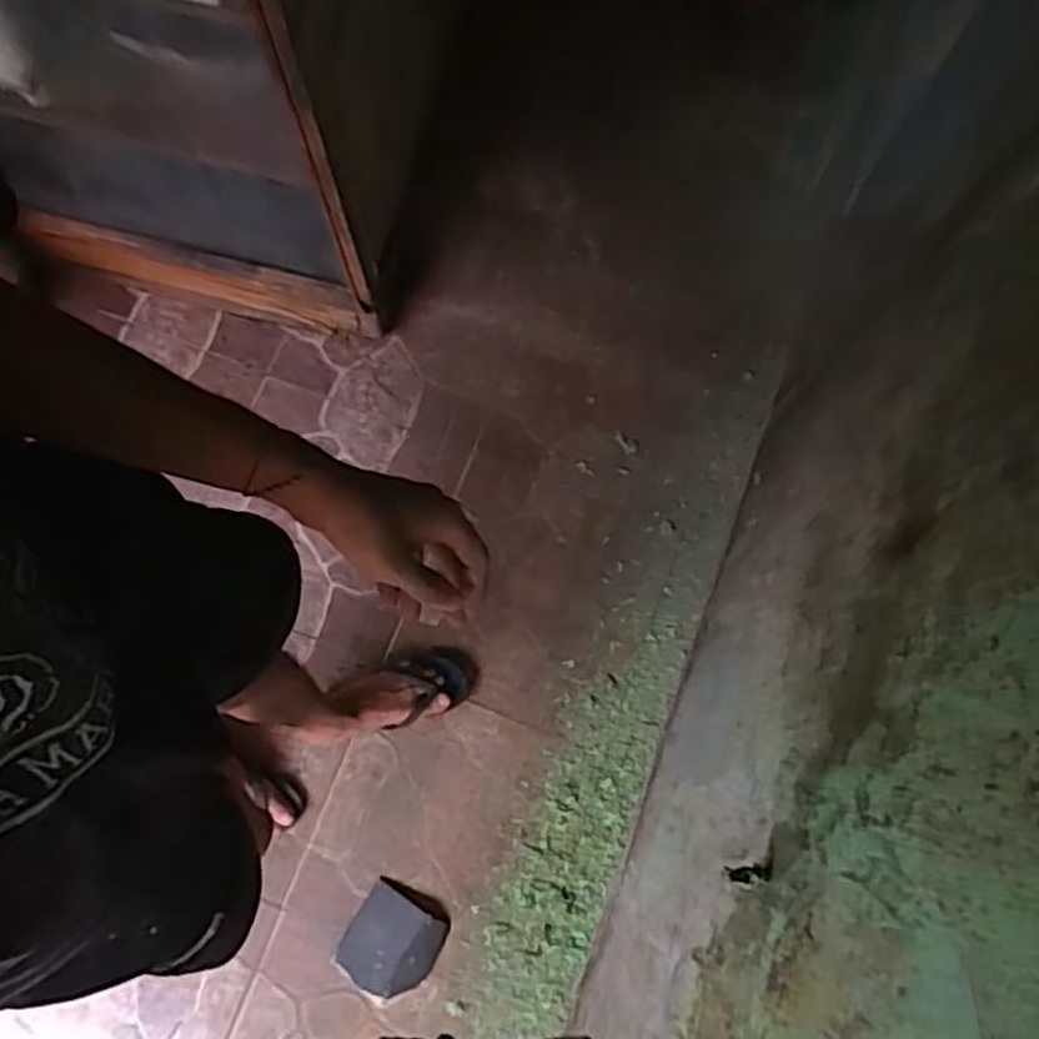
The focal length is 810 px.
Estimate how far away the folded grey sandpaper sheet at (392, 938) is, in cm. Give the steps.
Edge pixels: (418, 890), (366, 994)
True size ≈ 18.0 cm
Apparent size = √((418 − 366)² + (994 − 890)²) = 116 px
Distance = focal length × true size ÷ apparent size = 810 × 18.0 ÷ 116 = 125.7 cm
